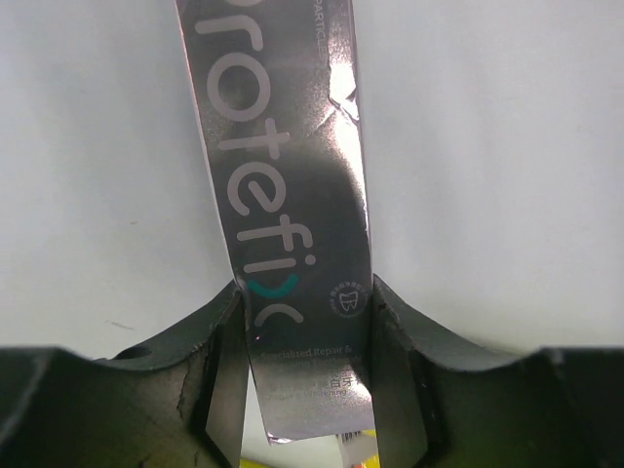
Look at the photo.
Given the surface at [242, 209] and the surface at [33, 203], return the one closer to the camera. surface at [242, 209]
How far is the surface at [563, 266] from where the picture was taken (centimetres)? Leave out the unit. 19.6
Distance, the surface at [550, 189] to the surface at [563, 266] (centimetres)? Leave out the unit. 4.2
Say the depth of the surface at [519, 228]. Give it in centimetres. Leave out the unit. 18.9
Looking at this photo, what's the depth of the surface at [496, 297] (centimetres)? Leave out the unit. 19.8
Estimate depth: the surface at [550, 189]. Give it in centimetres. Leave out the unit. 18.5
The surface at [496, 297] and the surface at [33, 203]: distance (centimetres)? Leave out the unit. 23.2
